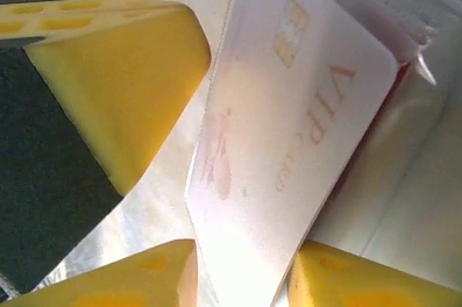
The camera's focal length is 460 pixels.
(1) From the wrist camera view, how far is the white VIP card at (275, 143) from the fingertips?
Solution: I'd put it at 0.027 m.
